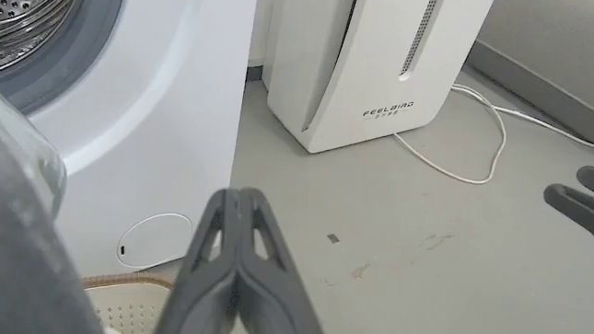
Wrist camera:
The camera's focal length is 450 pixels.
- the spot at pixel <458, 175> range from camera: 104.9 centimetres
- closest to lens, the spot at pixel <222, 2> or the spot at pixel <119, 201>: the spot at pixel <222, 2>
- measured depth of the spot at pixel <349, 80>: 88.4 centimetres
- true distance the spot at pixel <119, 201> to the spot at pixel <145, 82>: 16.2 centimetres
